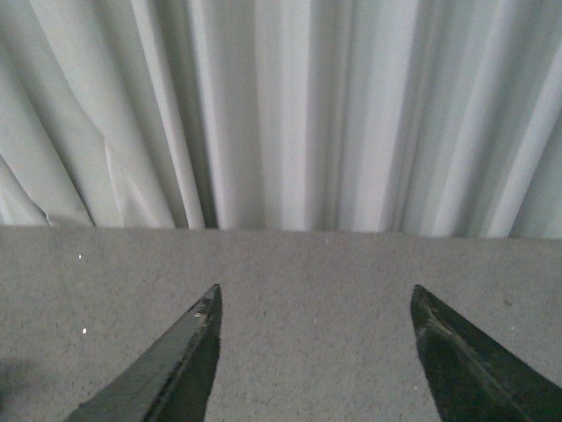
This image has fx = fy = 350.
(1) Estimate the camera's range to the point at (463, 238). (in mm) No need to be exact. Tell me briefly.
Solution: Roughly 588 mm.
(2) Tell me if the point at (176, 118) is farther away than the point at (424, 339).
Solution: Yep.
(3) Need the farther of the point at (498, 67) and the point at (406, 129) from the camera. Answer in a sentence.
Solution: That's the point at (406, 129).
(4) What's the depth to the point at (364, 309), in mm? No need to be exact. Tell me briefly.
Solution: Approximately 460 mm.
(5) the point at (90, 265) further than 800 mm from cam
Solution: Nope.
